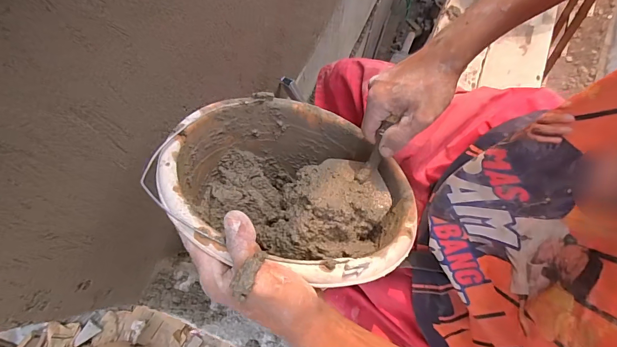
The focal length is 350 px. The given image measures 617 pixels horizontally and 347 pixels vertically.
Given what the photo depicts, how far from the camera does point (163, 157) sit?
0.317 m

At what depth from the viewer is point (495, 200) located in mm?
303

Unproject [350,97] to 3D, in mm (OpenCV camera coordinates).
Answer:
(74, -132, 617)

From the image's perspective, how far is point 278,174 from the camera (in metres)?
0.484

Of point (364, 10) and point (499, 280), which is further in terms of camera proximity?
point (364, 10)

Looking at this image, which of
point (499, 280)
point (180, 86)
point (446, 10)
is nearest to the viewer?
point (499, 280)

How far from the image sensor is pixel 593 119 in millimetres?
214

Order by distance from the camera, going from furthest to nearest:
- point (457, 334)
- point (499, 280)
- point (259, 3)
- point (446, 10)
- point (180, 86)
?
1. point (446, 10)
2. point (259, 3)
3. point (180, 86)
4. point (457, 334)
5. point (499, 280)

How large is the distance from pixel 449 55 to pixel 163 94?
0.310 metres

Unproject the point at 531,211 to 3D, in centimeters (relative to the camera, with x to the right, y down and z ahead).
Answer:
(17.8, 3.0, 28.2)

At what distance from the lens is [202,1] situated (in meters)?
0.404

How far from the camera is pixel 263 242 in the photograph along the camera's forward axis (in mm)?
327

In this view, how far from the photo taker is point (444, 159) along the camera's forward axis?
1.566 ft

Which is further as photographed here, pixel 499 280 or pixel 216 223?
pixel 216 223

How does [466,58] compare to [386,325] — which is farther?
[386,325]

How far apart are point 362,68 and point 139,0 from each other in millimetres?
394

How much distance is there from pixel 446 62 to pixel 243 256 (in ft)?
0.824

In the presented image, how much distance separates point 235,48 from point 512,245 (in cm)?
44.1

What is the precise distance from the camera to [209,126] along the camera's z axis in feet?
1.261

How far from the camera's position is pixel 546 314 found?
23.8 centimetres

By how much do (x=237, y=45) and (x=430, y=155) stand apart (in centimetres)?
32.4

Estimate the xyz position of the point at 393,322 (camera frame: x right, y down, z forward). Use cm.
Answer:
(10.3, 17.9, 42.7)

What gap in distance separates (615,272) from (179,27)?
0.426 meters
